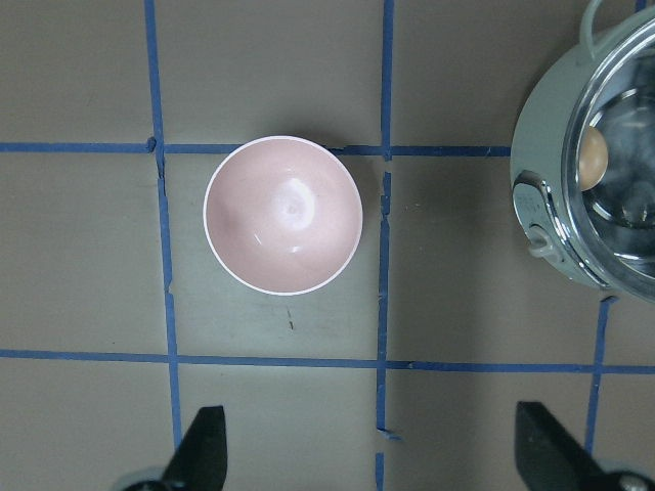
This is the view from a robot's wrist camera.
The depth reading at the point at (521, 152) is 42.7 cm.
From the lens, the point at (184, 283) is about 53.0 cm away.
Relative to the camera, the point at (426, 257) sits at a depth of 51.0 cm.
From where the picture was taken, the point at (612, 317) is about 51.1 cm away.
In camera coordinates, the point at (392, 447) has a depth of 55.4 cm.
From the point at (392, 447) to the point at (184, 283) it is 30.6 cm.
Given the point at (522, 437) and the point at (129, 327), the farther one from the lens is the point at (129, 327).
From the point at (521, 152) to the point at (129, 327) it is 45.6 cm.
